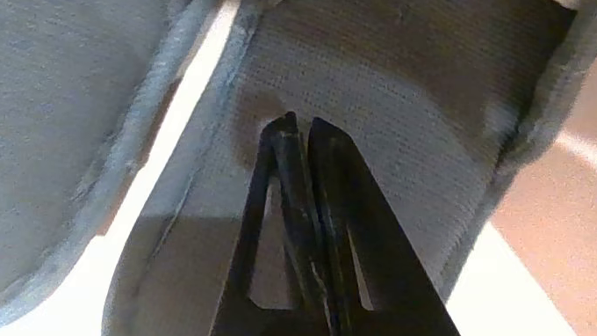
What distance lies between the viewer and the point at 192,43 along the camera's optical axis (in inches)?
5.32

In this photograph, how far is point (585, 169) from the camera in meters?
0.174

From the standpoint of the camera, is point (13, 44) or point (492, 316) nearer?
point (13, 44)

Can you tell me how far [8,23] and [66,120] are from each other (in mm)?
26

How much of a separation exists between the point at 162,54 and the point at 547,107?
0.098 meters

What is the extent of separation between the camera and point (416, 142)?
0.465ft

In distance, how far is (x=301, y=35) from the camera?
13.4cm

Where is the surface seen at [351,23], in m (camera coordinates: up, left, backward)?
(0.034, -0.012, -0.135)

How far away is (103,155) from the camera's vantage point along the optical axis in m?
0.135

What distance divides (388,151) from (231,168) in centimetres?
3.9

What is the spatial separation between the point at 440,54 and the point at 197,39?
60mm

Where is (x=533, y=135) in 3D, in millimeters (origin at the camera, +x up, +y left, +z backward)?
(9, -60, -149)

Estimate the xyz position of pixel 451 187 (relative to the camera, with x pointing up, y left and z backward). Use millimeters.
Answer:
(-5, -39, -147)

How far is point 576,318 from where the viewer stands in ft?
0.604

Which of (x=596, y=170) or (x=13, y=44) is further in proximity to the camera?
(x=596, y=170)

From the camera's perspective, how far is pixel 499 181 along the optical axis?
6.07 inches

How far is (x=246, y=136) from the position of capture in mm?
137

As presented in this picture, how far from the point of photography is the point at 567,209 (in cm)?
17.6

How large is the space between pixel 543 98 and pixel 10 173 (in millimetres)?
135

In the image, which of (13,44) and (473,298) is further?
(473,298)

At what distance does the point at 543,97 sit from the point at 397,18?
0.145ft
